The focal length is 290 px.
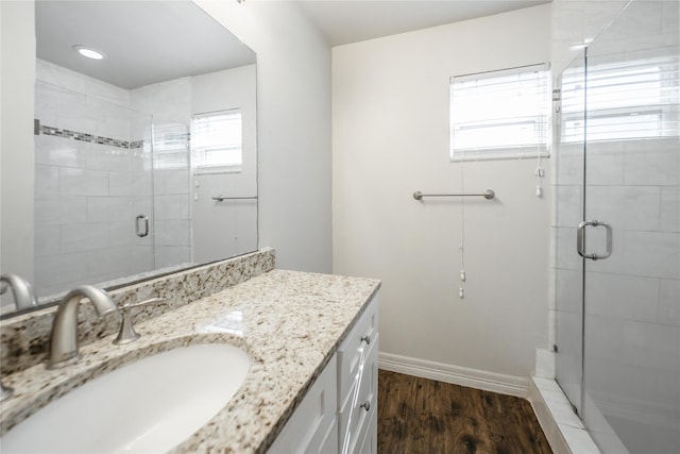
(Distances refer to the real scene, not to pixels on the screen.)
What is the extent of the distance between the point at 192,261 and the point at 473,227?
1.62 m

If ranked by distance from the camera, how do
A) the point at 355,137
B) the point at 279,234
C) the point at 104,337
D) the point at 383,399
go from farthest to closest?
the point at 355,137 > the point at 383,399 > the point at 279,234 > the point at 104,337

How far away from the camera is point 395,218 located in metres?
2.02

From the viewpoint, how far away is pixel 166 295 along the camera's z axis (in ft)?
2.73

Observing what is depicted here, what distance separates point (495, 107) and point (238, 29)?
4.91 ft

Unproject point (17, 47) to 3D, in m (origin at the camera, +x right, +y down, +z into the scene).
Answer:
(-0.65, -0.36, 0.57)

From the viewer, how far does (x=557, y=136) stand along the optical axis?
64.5 inches

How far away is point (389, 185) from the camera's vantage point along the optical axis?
202 centimetres

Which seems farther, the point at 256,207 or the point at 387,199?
the point at 387,199

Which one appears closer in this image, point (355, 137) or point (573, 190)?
point (573, 190)

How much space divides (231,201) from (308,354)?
0.78 metres

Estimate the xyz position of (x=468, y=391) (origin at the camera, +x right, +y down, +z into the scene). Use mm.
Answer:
(816, 1050, 1817)

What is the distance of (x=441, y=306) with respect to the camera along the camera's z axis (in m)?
1.94

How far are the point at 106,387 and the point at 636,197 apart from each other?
6.06 feet

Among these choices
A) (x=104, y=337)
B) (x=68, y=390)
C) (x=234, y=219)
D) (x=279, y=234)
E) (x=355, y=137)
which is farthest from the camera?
(x=355, y=137)

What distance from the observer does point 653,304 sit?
113 centimetres

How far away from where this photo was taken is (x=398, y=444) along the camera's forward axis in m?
1.42

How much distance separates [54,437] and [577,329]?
2.01 metres

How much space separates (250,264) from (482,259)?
56.9 inches

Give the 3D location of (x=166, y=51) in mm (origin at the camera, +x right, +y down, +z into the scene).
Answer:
(-559, -564, 917)

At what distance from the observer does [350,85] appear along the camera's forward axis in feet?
6.84

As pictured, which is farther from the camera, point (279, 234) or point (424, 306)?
point (424, 306)

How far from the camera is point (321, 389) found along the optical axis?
2.03ft
